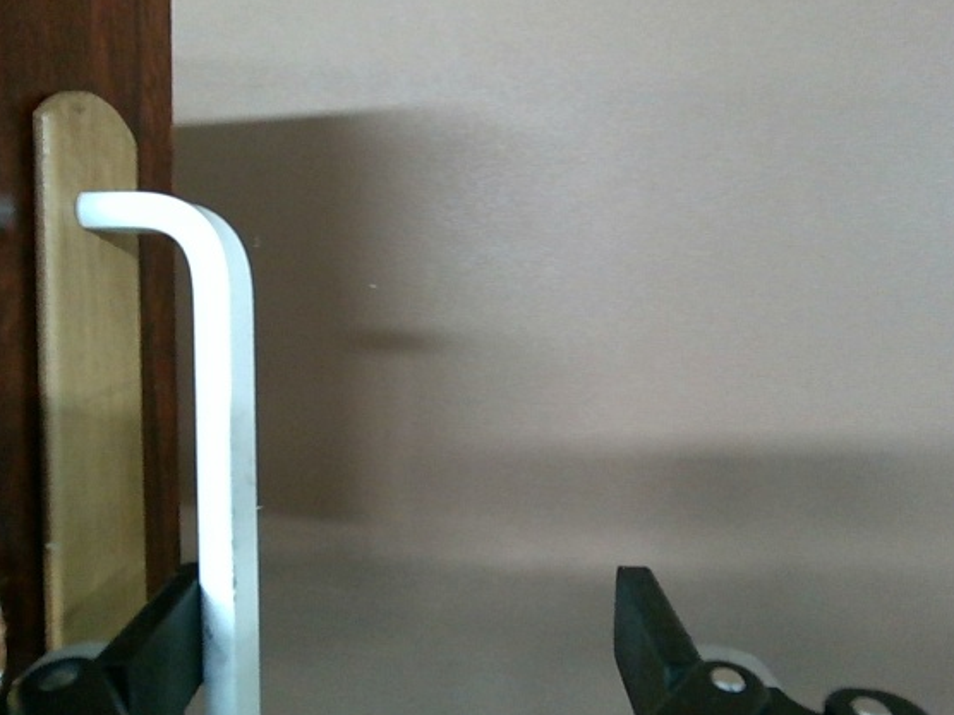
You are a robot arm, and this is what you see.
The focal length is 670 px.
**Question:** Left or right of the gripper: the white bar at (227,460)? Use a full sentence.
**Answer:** To center on the white bar at (227,460), the arm must translate left.

